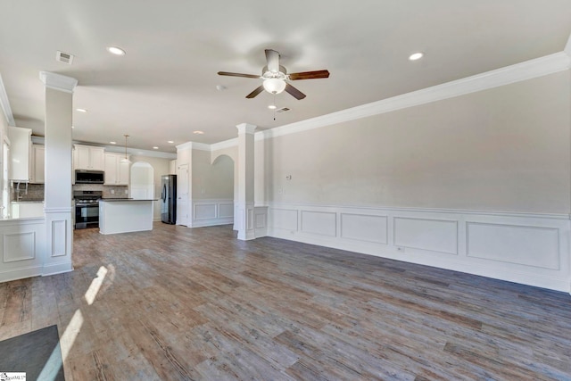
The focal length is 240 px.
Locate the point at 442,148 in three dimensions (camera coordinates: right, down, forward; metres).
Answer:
(2.48, -0.66, 3.85)

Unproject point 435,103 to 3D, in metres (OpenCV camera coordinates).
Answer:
(2.39, -1.38, 3.90)

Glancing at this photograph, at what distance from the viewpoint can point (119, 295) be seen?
286 centimetres

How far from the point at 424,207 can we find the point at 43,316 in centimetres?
504

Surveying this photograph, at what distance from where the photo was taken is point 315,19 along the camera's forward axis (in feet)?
7.57

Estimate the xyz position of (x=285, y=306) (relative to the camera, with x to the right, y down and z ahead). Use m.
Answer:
(0.00, 1.24, 2.62)

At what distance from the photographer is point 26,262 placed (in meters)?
3.42

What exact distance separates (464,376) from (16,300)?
4340 mm

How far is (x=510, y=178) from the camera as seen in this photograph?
3.31m

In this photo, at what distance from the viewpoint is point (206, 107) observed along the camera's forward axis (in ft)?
15.4

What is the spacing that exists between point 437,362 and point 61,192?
4841mm

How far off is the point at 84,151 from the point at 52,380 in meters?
8.18

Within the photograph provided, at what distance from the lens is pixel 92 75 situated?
11.1 ft

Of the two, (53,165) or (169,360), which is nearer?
(169,360)

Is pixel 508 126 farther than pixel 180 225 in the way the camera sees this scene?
No

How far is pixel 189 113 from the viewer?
16.6 feet

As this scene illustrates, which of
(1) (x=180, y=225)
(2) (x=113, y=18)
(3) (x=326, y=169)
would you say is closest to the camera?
(2) (x=113, y=18)

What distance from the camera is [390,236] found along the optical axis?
4.42 m

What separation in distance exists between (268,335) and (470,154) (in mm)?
3694

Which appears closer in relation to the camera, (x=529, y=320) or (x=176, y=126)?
(x=529, y=320)

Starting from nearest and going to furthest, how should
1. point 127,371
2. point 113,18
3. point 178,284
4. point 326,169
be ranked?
point 127,371 → point 113,18 → point 178,284 → point 326,169

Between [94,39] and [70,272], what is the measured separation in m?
3.20

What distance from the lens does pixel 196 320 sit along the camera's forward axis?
232cm
